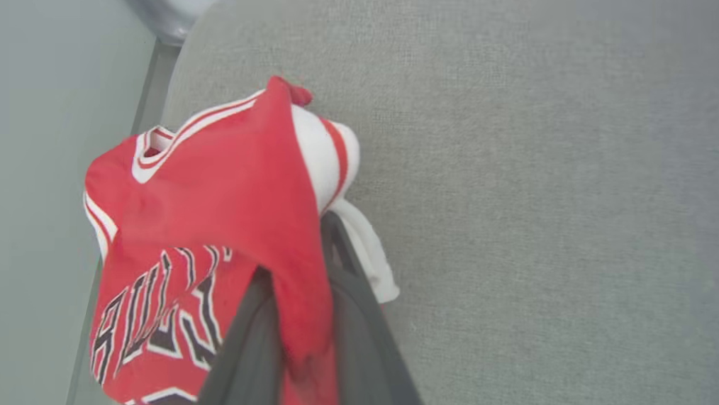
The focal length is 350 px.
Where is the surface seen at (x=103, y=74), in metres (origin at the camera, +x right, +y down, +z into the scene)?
(-0.385, -0.194, 0.478)

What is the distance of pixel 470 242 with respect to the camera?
0.770 feet

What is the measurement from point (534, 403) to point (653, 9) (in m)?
0.30

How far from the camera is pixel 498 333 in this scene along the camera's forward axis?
0.23m

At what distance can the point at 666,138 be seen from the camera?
24.6cm

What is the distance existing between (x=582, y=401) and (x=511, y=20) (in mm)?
267

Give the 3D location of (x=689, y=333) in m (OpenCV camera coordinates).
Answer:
(0.202, 0.080, 0.221)

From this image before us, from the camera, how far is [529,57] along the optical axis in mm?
264

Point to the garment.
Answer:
[207, 194]

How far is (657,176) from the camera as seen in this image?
240 mm

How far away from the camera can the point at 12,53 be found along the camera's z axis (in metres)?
0.34

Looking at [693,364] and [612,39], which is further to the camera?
[612,39]

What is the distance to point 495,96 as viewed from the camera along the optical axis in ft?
0.84

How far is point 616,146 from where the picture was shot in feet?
0.81

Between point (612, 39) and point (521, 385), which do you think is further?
point (612, 39)

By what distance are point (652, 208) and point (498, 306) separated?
120mm

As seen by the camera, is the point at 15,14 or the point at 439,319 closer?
the point at 439,319

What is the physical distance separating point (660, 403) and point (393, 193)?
204mm
